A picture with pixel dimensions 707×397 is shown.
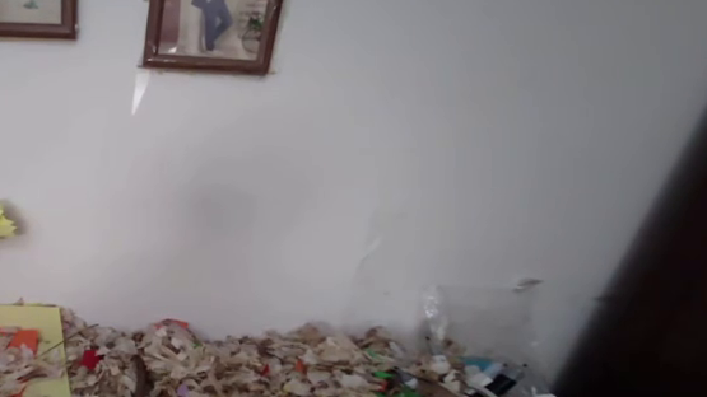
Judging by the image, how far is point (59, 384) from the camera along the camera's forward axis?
36.5cm

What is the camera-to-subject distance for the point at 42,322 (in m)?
0.44

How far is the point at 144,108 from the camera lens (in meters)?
0.49

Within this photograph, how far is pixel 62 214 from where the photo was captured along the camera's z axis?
0.46m

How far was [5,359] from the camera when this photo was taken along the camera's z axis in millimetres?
369

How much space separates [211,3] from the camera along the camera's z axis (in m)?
0.49

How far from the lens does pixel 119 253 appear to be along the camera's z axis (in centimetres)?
50.8
